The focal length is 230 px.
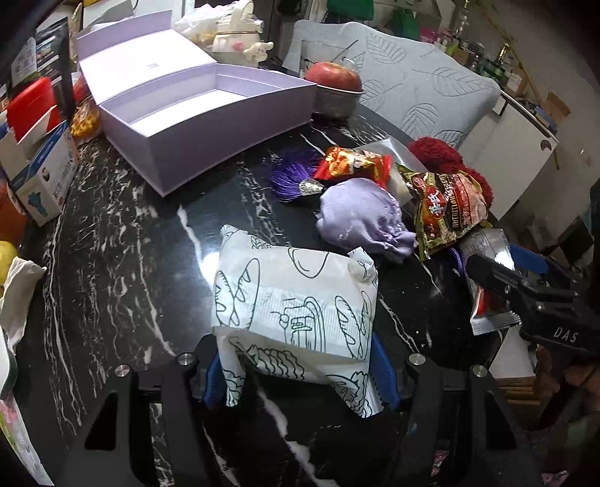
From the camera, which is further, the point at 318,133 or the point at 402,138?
the point at 402,138

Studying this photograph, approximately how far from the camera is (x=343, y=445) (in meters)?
0.092

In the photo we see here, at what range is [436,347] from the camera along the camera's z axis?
0.429 ft

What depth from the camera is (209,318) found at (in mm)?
123

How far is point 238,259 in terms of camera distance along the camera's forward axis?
84 mm

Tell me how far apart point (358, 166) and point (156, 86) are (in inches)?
13.10

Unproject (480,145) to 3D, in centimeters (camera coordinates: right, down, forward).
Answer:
(116.3, -68.9, 100.5)

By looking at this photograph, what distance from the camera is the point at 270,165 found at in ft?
0.686

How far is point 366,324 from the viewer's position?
3.22 inches

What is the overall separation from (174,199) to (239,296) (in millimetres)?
142

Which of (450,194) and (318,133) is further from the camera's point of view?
(318,133)

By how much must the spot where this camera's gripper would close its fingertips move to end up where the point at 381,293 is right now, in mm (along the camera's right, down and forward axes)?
(57, -7, 18)

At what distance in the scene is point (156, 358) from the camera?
10.3 centimetres

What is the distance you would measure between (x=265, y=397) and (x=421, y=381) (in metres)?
0.080

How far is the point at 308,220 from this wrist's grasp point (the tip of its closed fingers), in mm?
76

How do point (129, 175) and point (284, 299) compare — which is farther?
point (129, 175)

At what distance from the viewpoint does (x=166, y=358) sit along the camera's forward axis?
0.105 m

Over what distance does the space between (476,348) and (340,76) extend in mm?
331

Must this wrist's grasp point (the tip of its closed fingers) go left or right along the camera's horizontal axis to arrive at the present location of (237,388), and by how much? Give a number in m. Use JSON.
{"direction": "left", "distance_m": 0.022}

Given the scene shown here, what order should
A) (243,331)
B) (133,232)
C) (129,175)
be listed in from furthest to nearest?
(129,175)
(133,232)
(243,331)

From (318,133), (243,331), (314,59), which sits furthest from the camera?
(314,59)

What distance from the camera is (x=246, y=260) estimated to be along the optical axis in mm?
84

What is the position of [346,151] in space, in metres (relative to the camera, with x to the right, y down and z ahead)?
(0.042, -0.091, 0.188)

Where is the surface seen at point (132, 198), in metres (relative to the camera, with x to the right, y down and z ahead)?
(-0.150, -0.049, 0.164)

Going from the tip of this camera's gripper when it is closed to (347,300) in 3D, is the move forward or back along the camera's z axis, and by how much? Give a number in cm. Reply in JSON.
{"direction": "back", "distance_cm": 4.7}

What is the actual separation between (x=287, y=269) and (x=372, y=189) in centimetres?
10.2

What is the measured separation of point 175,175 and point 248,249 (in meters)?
0.130
